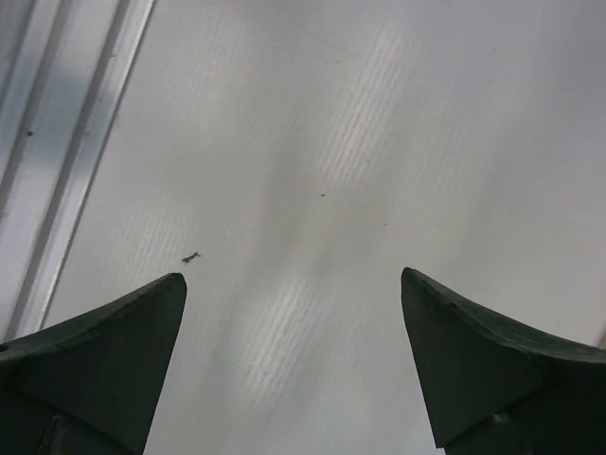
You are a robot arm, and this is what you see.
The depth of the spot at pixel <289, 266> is 0.242 meters.
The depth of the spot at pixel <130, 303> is 0.105 meters.
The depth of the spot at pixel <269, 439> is 0.258 meters.
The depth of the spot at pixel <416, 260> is 0.247 meters.
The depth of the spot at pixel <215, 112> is 0.225 meters.
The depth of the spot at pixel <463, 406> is 0.091 meters.
